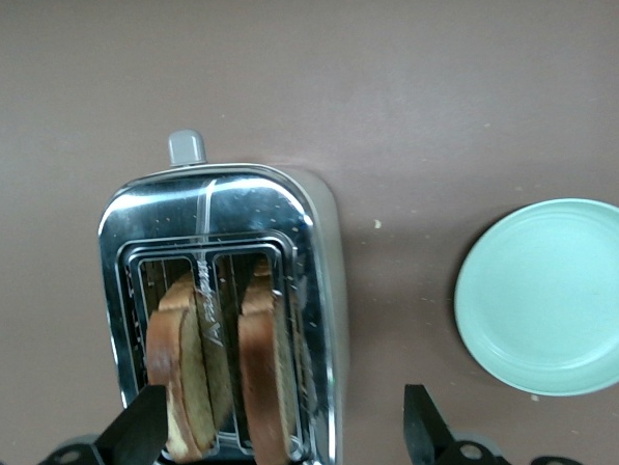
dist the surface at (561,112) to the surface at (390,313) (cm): 25.9
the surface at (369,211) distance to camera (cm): 41.8
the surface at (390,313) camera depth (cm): 43.0
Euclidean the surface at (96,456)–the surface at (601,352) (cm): 46.1
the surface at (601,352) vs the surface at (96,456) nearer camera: surface at (96,456)
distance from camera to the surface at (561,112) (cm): 38.3
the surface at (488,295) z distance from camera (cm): 40.6
